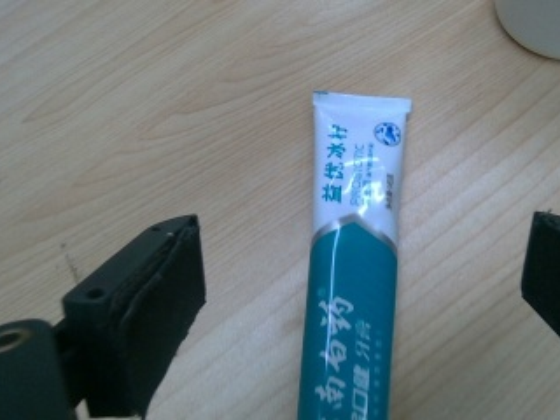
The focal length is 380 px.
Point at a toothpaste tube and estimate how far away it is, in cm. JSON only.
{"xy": [361, 121], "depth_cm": 17.1}
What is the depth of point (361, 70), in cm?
19.4
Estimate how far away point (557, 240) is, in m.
0.084
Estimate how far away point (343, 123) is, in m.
0.170
